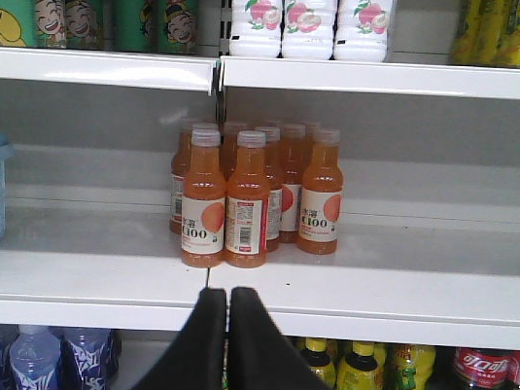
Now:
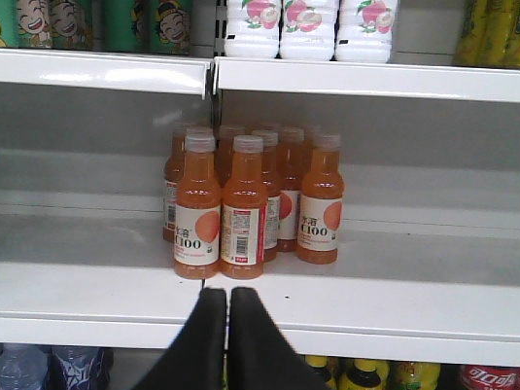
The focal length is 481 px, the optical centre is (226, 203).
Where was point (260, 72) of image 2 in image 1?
[264, 70]
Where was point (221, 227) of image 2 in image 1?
[225, 217]
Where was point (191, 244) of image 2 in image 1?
[198, 234]
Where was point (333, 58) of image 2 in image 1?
[332, 57]
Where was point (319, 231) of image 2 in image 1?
[319, 223]
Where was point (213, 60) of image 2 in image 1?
[219, 59]
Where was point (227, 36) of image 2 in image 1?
[232, 37]
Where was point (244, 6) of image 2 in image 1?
[248, 8]
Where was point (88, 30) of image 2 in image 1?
[100, 31]
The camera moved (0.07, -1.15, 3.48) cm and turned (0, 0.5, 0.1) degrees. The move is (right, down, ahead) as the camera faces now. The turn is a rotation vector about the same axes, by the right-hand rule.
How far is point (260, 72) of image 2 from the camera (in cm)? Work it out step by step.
Match in image 1: (264, 70)
Lens distortion: small
With the camera's turn undone = (264, 70) rotated by (0, -0.5, -0.1) degrees = (260, 70)
Shift in y = 70 - 72 = -2 px, too small to triangulate
Estimated depth ≈ 47.3 cm
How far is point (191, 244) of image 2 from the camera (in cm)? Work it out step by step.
Match in image 1: (198, 234)
Lens distortion: small
With the camera's turn undone = (198, 234) rotated by (0, -0.5, -0.1) degrees = (194, 234)
Shift in y = 234 - 244 = -10 px
Pixels from centre = 234 - 203 = 31 px
Depth = (focal length × move down - pixels from centre × move ahead) / shift = (481 × (-1.15) - 31 × 3.48) / (-10) = (-553.15 - 107.88) / (-10) = -661.03 / (-10) = 66.1 cm
